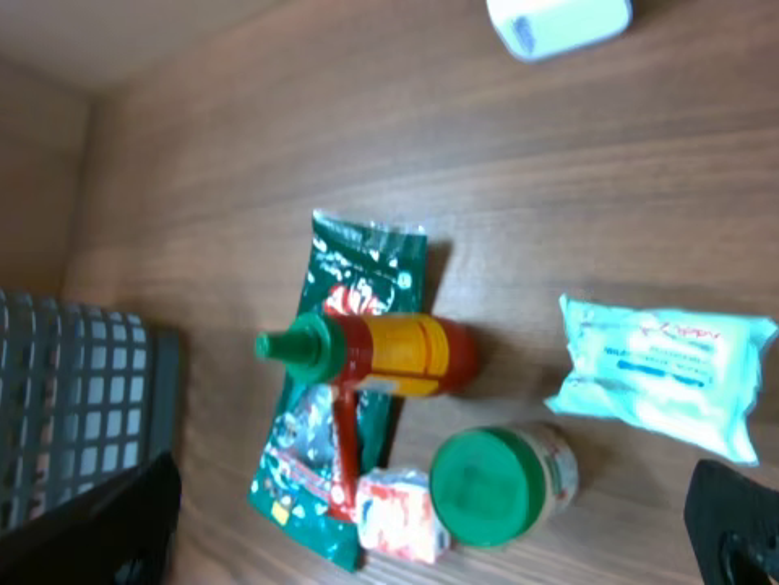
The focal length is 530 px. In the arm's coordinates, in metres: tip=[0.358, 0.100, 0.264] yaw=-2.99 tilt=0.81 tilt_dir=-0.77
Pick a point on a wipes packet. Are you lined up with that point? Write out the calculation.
Wipes packet: at (667, 376)
Going straight down, the gripper lands at: (667, 421)
Gap right in the image: about 0.002 m
Gap up in the image: about 0.026 m
Image right, in the arm's axes = (cos(yaw), sin(yaw)) = (cos(-2.99), sin(-2.99)) = (-0.989, -0.151)
Image up, in the arm's axes = (-sin(yaw), cos(yaw)) = (0.151, -0.989)
Move = gap right * image right + gap up * image up = 0.002 * (-0.989, -0.151) + 0.026 * (0.151, -0.989) = (0.002, -0.026) m
Goal = tip + move = (0.358, 0.100) + (0.002, -0.026) = (0.360, 0.074) m
Distance to move = sqrt(0.002^2 + (-0.026)^2) = 0.026 m
Lined up (within 0.02 m)? 0.026 >= 0.02, so no
